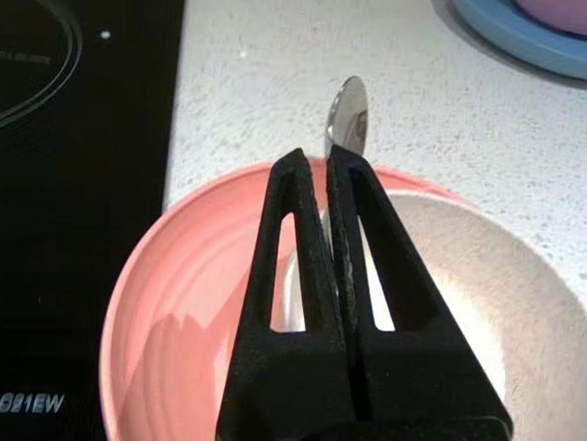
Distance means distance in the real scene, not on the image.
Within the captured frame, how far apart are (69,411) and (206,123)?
0.180 meters

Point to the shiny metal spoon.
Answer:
(349, 115)

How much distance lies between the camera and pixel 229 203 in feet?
0.811

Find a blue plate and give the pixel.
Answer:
(572,55)

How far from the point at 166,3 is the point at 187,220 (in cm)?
22.7

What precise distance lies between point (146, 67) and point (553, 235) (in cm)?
26.1

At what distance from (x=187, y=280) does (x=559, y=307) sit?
0.145 meters

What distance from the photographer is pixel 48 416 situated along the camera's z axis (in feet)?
0.612

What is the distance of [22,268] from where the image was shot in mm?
223

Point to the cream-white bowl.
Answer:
(530, 307)

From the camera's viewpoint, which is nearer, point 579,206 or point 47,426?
point 47,426

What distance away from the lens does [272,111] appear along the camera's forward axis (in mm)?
338

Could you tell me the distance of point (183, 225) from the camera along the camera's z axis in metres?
0.230

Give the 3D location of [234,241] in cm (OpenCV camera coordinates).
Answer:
(-2.7, 0.9, 24.5)

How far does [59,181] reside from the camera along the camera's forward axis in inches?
10.14

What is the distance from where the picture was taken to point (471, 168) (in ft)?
1.119

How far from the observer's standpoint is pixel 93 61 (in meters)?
0.325

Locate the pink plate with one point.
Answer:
[179, 307]

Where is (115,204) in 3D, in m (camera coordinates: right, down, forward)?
(-0.085, -0.008, 0.256)
